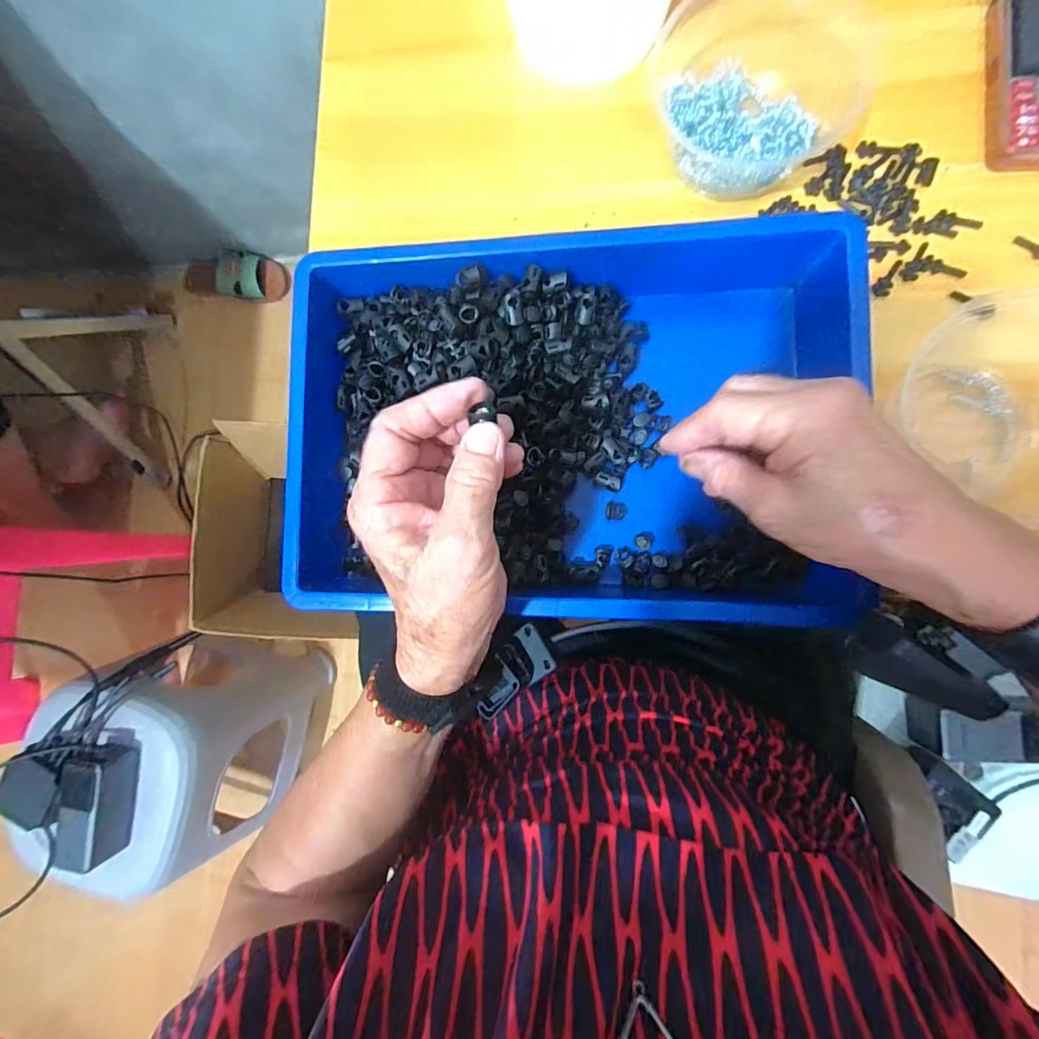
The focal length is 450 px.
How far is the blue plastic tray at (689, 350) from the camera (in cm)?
31.5
